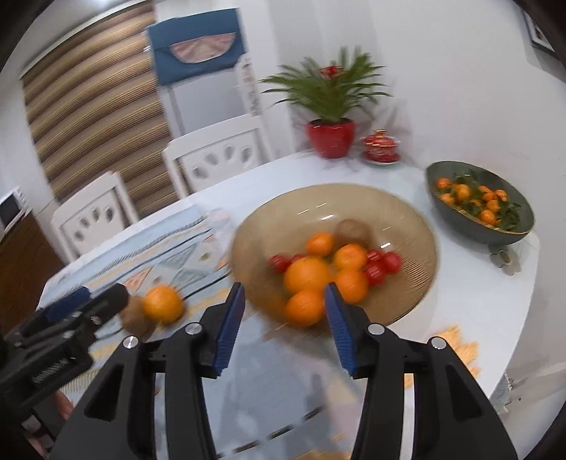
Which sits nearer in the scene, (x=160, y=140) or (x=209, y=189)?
(x=209, y=189)

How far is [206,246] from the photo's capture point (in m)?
0.380

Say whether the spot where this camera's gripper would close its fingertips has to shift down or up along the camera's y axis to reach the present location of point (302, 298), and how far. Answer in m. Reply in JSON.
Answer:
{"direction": "down", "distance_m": 0.031}

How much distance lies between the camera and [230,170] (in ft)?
2.406

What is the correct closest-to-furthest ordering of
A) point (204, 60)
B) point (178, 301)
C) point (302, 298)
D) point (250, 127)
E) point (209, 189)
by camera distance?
1. point (302, 298)
2. point (178, 301)
3. point (209, 189)
4. point (250, 127)
5. point (204, 60)

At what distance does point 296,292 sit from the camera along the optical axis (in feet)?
0.833

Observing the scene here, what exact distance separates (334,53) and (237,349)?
0.846 metres

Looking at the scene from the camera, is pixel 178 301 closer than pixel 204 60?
Yes

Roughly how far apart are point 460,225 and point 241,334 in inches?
14.56

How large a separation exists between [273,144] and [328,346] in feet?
2.676

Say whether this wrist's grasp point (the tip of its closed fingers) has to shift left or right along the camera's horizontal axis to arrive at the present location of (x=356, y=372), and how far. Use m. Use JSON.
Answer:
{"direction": "right", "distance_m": 0.022}

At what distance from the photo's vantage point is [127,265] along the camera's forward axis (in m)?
0.374

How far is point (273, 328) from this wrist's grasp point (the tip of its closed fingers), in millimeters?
136

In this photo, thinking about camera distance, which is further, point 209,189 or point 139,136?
point 139,136

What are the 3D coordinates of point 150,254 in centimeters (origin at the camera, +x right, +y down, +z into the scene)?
(-27.4, 4.3, 38.8)

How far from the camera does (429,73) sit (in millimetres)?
337

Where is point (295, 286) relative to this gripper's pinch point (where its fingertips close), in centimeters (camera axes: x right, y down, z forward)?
(1.3, 2.6, 12.5)

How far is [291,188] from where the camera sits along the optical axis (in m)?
0.534

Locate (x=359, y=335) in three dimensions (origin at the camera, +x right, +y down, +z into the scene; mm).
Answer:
(28, 37, 70)

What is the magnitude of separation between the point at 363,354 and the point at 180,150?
0.748 meters

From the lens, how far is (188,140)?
63.0 cm

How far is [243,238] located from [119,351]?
260 mm

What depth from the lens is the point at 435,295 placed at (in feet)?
0.789

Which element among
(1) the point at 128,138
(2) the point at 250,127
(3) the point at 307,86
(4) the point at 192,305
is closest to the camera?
(4) the point at 192,305

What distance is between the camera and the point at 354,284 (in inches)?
9.54

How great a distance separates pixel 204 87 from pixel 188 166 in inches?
23.34

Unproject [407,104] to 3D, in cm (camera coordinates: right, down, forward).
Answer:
(34.4, -35.7, 45.4)
